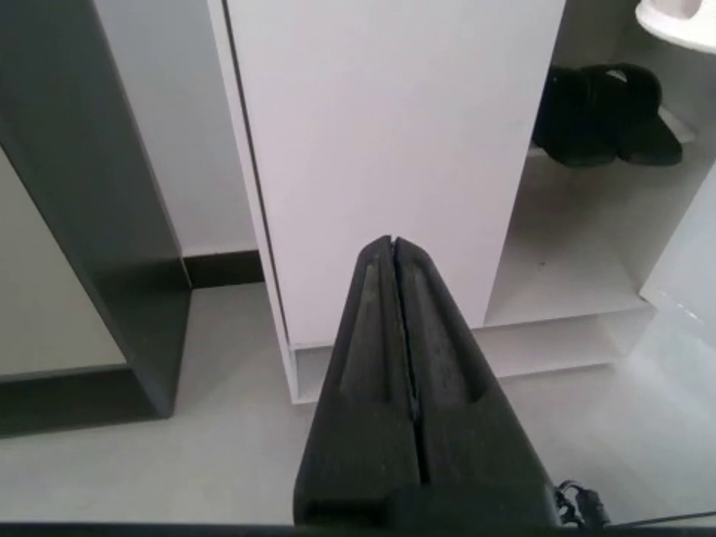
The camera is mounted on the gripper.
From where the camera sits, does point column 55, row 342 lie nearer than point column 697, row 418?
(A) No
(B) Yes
B
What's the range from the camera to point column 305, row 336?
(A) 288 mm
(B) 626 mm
B
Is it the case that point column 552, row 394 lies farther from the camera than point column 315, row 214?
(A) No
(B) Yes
B
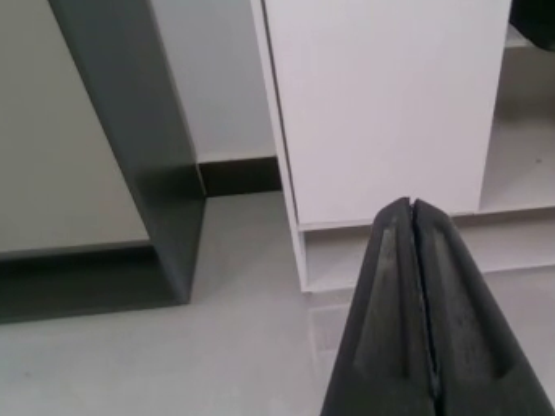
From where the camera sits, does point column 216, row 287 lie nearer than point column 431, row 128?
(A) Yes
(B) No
B
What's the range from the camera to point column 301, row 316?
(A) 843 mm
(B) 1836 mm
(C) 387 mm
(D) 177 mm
A
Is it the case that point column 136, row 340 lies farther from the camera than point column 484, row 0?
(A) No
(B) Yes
B
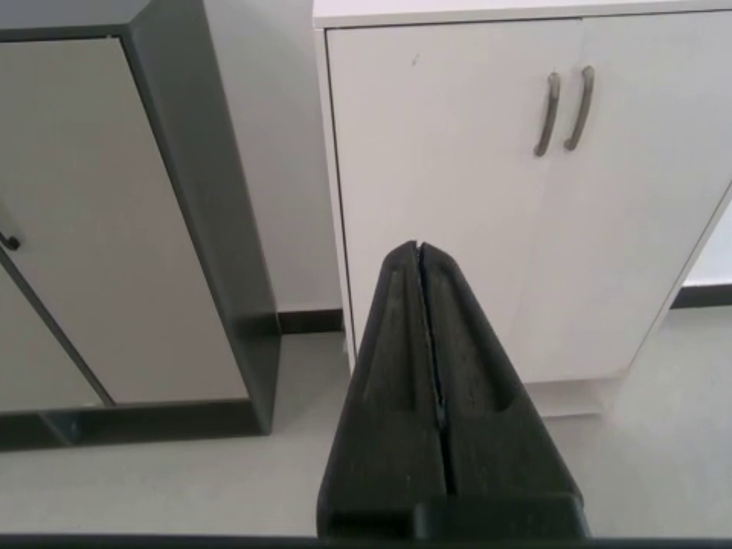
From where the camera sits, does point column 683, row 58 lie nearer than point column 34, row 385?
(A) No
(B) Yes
B
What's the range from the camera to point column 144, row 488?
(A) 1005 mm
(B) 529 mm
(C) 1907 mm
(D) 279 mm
A
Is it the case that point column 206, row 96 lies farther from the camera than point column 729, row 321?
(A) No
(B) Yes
A
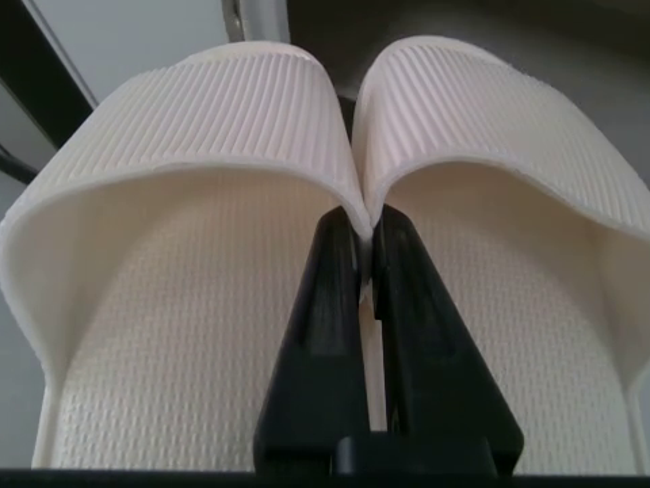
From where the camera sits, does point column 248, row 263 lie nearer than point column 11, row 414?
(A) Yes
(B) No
A
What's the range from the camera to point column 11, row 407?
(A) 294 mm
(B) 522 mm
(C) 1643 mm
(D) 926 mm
D
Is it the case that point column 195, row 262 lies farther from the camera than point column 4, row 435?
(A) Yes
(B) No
B
